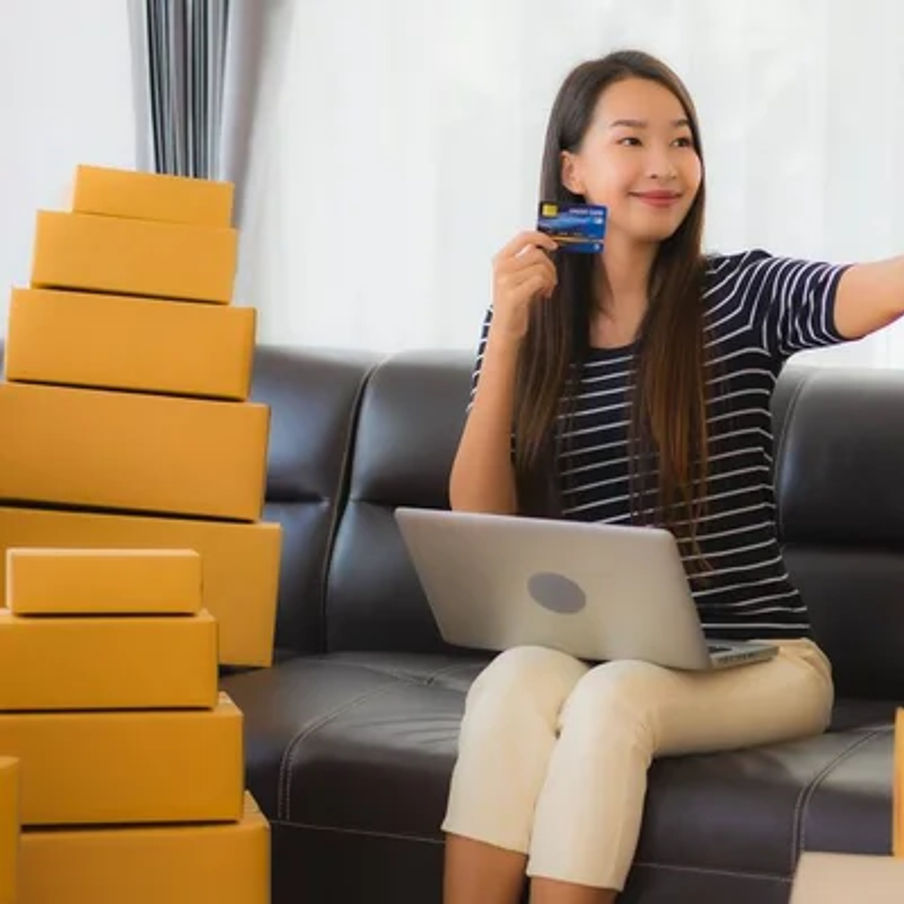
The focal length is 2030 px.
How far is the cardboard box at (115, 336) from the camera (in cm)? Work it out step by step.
Edges: (9, 333), (254, 354)
Real span ~ 30.9 cm
Apparent span = sqrt((254 - 9)**2 + (354 - 333)**2) = 246 px
Depth = focal length * real span / apparent span = 2030 * 30.9 / 246 = 255.0 cm
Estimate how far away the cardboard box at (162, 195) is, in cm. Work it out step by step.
Edges: (72, 187), (233, 205)
Real span ~ 20.6 cm
Apparent span = sqrt((233 - 72)**2 + (205 - 187)**2) = 162 px
Depth = focal length * real span / apparent span = 2030 * 20.6 / 162 = 258.1 cm
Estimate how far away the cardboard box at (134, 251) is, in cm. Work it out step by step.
Edges: (33, 247), (235, 266)
Real span ~ 25.6 cm
Apparent span = sqrt((235 - 33)**2 + (266 - 247)**2) = 203 px
Depth = focal length * real span / apparent span = 2030 * 25.6 / 203 = 256.0 cm
